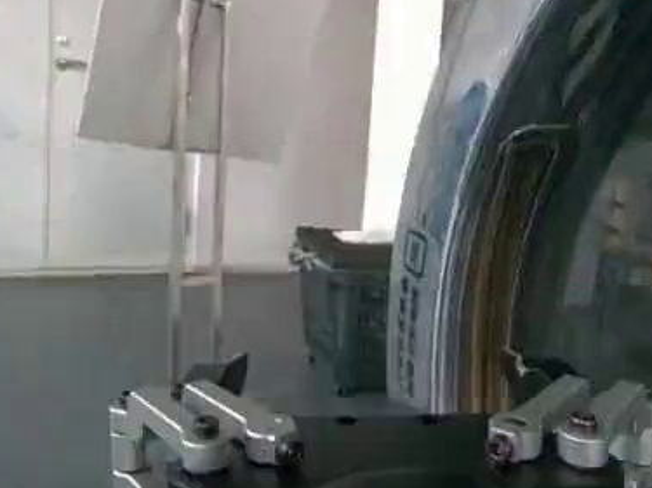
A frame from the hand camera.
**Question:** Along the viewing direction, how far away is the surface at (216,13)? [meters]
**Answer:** The camera sees the surface at (216,13) at a depth of 1.318m.

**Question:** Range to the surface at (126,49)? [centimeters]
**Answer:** The surface at (126,49) appears at a camera distance of 126.3cm.

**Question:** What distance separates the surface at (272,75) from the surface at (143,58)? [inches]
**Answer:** The surface at (143,58) lies at a distance from the surface at (272,75) of about 12.1in.

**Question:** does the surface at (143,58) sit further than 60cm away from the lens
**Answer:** yep

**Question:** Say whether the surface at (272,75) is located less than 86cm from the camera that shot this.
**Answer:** nope

